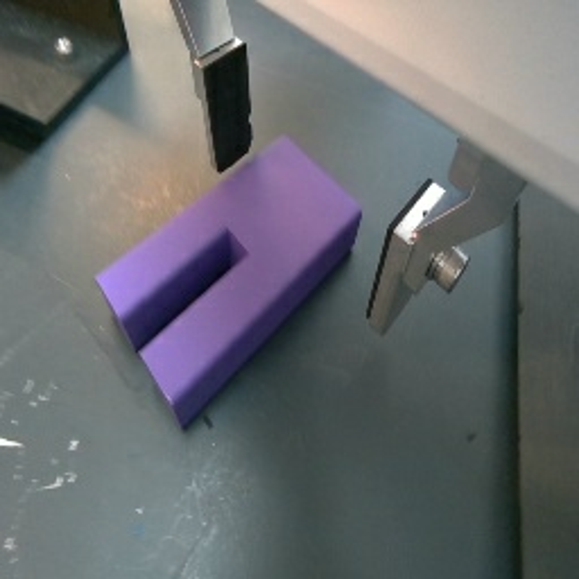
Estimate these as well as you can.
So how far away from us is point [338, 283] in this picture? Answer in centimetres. 16.2 cm
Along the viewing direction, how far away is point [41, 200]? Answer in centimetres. 17.5 cm
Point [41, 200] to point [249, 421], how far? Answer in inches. 5.4 in
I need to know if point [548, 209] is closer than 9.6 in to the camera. yes
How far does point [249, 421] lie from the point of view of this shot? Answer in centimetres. 13.3 cm
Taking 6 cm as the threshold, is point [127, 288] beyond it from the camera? yes
